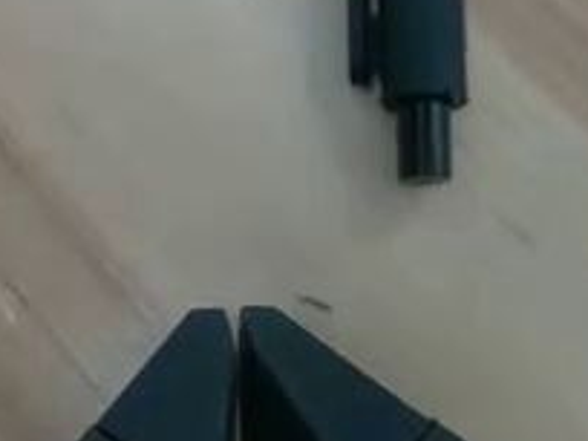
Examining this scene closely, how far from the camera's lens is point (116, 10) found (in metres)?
0.12

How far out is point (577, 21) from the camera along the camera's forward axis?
121 mm

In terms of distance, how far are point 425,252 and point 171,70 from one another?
40 millimetres

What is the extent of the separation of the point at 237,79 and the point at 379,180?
0.02 meters

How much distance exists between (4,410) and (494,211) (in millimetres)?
66

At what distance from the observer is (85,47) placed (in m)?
0.12

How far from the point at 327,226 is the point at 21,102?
44mm

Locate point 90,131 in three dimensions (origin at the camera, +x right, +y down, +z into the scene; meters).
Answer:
(-0.027, -0.012, 0.122)

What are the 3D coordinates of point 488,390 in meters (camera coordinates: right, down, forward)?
(0.022, 0.020, 0.114)

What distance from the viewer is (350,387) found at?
86 mm

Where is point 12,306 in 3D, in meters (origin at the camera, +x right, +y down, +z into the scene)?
(-0.037, 0.011, 0.118)

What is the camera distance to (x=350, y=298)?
4.59 inches

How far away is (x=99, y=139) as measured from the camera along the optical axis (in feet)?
0.40

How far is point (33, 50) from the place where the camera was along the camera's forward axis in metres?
0.12

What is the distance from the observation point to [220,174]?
120 mm

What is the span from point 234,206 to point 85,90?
0.085 feet

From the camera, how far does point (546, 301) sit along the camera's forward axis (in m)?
0.12

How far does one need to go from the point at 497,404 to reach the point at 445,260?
18 mm
